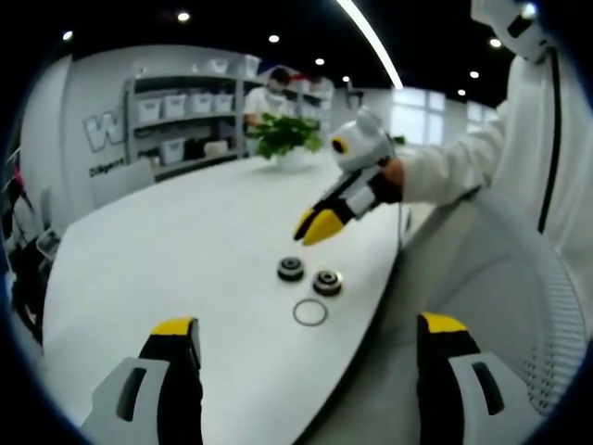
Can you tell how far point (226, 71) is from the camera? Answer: Point (226, 71) sits about 203.1 centimetres away.
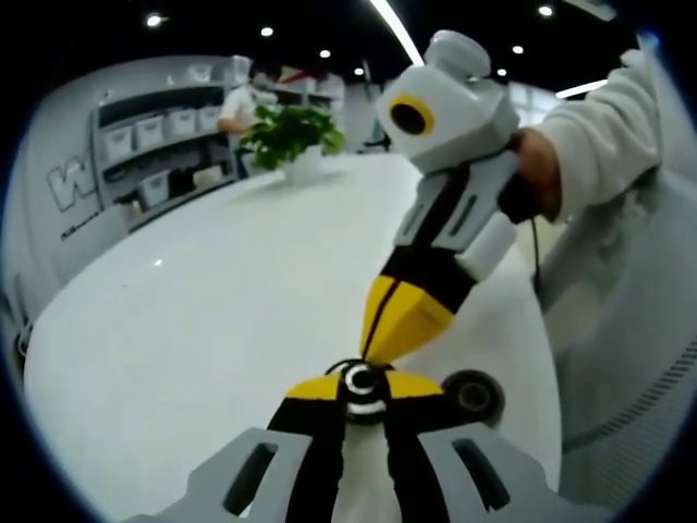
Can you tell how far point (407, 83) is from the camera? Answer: Point (407, 83) sits about 9.1 centimetres away.
